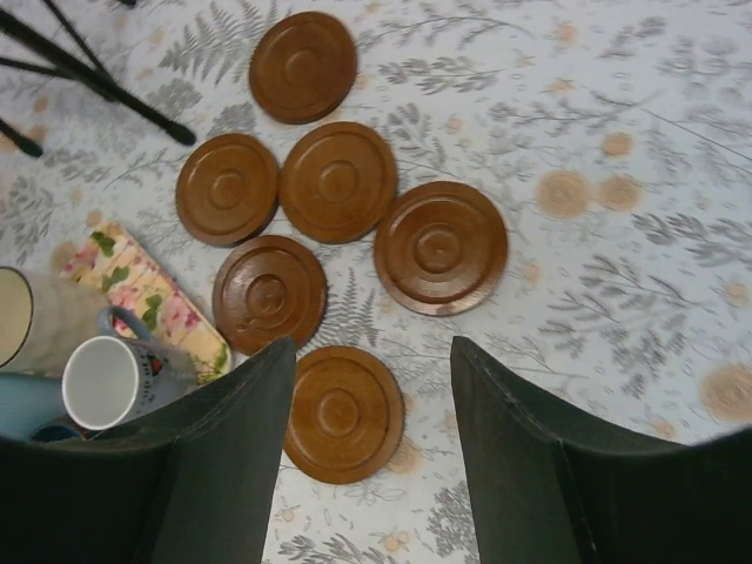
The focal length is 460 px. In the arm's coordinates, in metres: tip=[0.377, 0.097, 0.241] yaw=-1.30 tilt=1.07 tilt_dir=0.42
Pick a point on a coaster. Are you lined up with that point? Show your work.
Coaster: pixel (337, 185)
Spot straight below the gripper: (453, 361)
Error right in the picture ~ -0.096 m
Error up in the picture ~ 0.153 m
Picture right, in the arm's axes = (cos(yaw), sin(yaw)) = (cos(-1.30), sin(-1.30)) = (0.267, -0.964)
Picture up, in the arm's axes = (-sin(yaw), cos(yaw)) = (0.964, 0.267)
Move = error right * picture right + error up * picture up = -0.096 * (0.267, -0.964) + 0.153 * (0.964, 0.267) = (0.122, 0.133) m
New position = tip + move = (0.377, 0.097) + (0.122, 0.133) = (0.499, 0.230) m
Length of the move = sqrt(0.122**2 + 0.133**2) = 0.180 m
Lined up (within 0.02 m)? 0.180 >= 0.02, so no
